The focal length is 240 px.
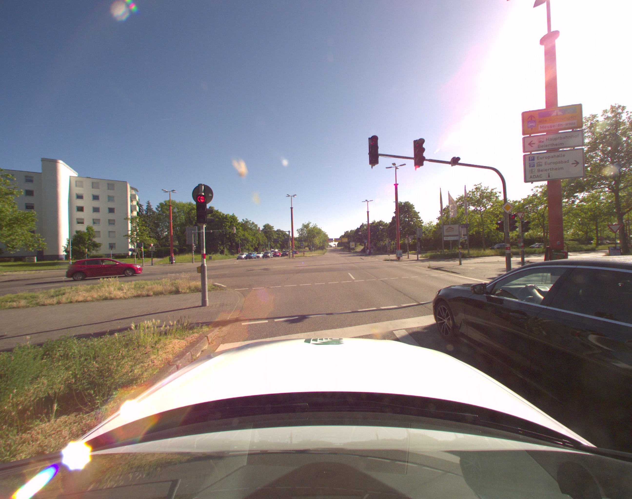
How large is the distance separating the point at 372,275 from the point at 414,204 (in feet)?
189

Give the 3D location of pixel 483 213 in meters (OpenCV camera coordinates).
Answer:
(25.65, -5.39, 37.15)

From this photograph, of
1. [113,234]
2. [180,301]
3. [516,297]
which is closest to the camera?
[516,297]

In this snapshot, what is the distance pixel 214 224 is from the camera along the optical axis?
62.9 meters

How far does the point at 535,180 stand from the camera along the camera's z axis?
31.6 ft

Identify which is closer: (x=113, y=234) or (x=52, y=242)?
(x=52, y=242)

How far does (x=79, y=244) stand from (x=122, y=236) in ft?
20.9

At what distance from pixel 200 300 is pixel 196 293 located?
1.75m

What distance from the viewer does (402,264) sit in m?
22.2

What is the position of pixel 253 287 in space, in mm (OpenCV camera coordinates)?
(-2866, 1684, 10118)

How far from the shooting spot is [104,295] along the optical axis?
8649mm

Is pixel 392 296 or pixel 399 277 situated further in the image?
pixel 399 277

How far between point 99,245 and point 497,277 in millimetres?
61172

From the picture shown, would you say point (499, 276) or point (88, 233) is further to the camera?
point (88, 233)

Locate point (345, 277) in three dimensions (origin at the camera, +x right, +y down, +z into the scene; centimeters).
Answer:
(135, 160, 1302)

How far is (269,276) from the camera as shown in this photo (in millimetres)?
14013

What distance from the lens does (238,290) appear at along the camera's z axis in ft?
31.3

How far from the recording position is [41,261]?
155ft

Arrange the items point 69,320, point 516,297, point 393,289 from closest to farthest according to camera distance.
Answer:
point 516,297 < point 69,320 < point 393,289

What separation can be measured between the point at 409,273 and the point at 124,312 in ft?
43.5

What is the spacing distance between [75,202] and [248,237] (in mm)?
40306

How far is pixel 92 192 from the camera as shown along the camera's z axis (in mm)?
53903

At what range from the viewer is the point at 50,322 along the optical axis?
5.64 metres
